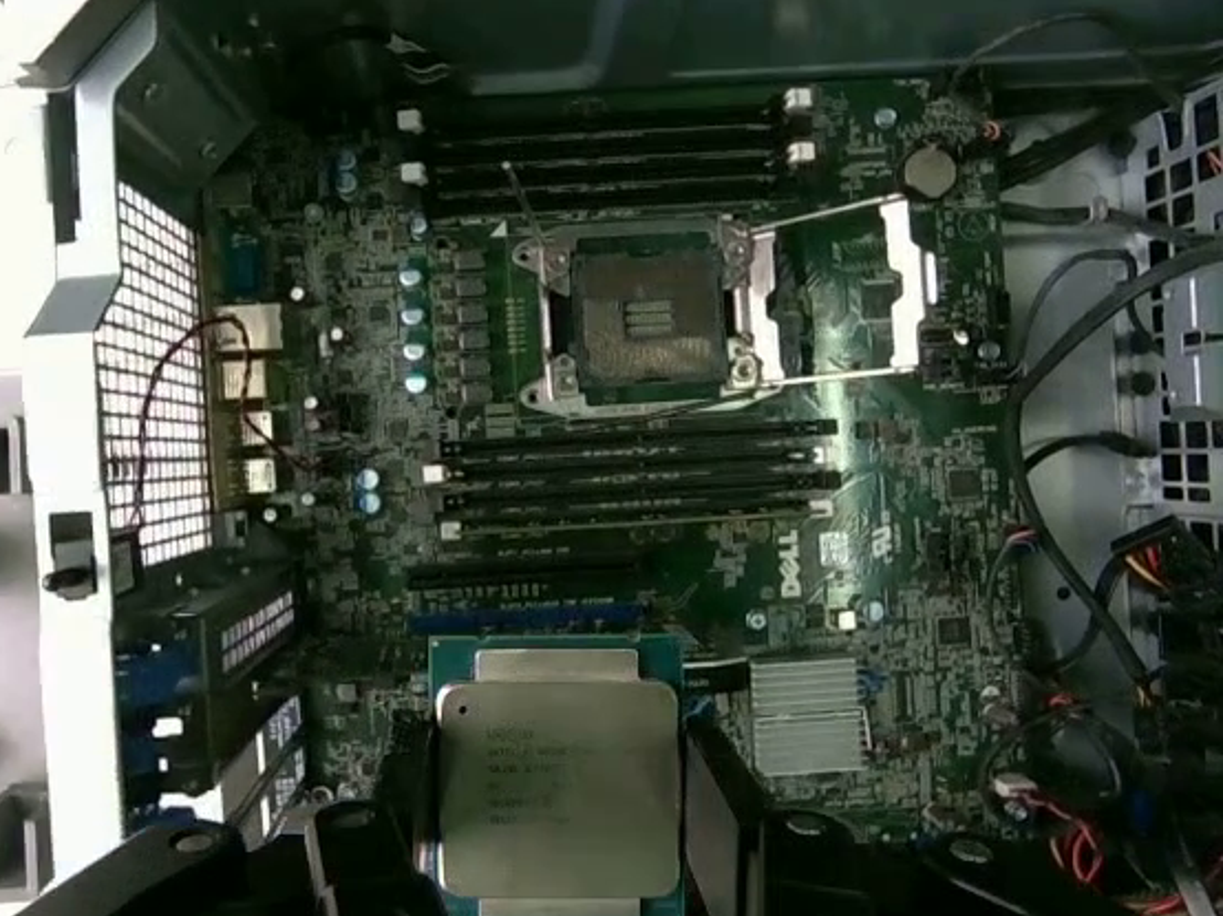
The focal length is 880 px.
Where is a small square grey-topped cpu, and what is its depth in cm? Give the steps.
Pixel: (557, 806)
Opposite edges: (558, 652), (558, 899)
Span in pixels = 899 - 652 = 247 px
Physical span ≈ 4.3 cm
Depth = focal length × physical span / span in pixels = 880 × 4.3 / 247 = 15.3 cm
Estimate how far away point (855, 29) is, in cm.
31.0
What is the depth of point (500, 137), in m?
0.344
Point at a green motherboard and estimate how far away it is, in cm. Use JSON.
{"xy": [544, 424], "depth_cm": 34.5}
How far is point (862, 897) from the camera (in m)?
0.089
